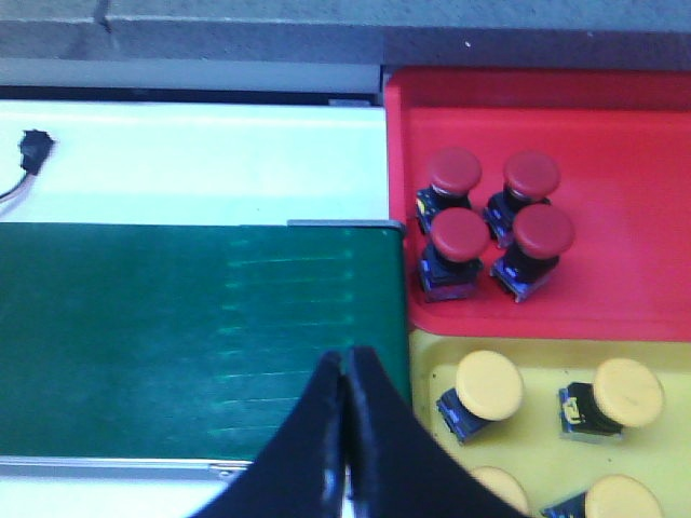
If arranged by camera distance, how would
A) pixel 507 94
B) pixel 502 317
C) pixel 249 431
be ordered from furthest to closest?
1. pixel 507 94
2. pixel 502 317
3. pixel 249 431

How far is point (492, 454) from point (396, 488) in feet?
1.023

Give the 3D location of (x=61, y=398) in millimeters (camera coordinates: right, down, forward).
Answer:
(-156, 85, 299)

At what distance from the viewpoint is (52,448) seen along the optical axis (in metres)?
0.286

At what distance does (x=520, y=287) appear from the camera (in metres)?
0.380

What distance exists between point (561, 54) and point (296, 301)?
0.297 metres

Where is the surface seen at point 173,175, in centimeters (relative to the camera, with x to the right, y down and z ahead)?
(-14.7, -6.2, 46.3)

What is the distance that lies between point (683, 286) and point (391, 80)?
0.286 meters

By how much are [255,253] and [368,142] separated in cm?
18.7

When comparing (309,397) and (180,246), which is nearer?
(309,397)

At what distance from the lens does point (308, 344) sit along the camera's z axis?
315 millimetres

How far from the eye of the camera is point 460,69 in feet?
1.515

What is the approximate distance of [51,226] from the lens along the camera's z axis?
0.352 m

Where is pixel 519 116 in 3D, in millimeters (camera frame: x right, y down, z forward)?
(162, -119, 488)

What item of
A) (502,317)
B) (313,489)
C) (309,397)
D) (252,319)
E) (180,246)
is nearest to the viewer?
(313,489)

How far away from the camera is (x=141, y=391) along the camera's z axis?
0.301m

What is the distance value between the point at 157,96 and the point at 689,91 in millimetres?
480

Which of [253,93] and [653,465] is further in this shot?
[253,93]

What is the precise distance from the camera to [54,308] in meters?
0.325

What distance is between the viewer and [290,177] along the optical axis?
0.462 m

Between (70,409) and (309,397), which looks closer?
(309,397)

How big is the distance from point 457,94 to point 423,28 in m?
0.086

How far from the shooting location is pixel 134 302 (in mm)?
326
